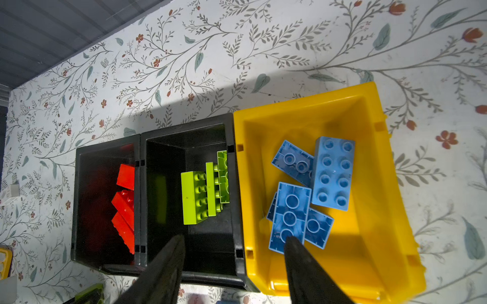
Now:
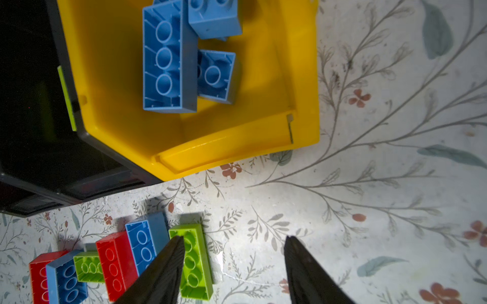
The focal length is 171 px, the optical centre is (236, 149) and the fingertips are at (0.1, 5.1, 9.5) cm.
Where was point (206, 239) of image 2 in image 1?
out of view
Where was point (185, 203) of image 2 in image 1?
[260, 301]
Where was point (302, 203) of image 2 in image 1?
out of view
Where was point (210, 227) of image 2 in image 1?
out of view
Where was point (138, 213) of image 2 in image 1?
[212, 295]
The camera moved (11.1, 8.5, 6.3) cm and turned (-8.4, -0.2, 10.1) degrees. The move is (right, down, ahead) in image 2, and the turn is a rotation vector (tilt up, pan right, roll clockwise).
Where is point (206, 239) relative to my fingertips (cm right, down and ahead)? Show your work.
In image 1: out of view, so can't triangulate
Depth by eye ≈ 16.8 cm
Right of the camera ≈ -2.9 cm
Down from the camera ≈ 8.3 cm
From the fingertips = (right, down, depth) − fingertips = (-2.9, 8.3, 16.8) − (0.1, 5.1, 9.5) = (-3.0, 3.2, 7.3) cm
Between the fingers? no
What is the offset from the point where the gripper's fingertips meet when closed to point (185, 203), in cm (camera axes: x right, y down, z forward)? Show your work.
In image 1: (260, 301)
Lens distortion: small
Corrected for the turn = (260, 301) rotated by (8.4, 0.2, -10.1) degrees = (280, 256)
Disparity in x = 280 − 185 = 95 px
Pixels from centre = 280 − 236 = 44 px
Depth = (focal length × move right − pixels from centre × move ahead) ÷ disparity = (171 × 11.1 − 44 × 6.3) ÷ 95 = (1898.1 − 277.2) ÷ 95 = 1620.9 ÷ 95 = 17.1 cm
Right of the camera ≈ -5.1 cm
Down from the camera ≈ 5.1 cm
From the fingertips = (right, down, depth) − fingertips = (-5.1, 5.1, 17.1) − (0.1, 5.1, 9.5) = (-5.2, 0.0, 7.6) cm
Between the fingers? no
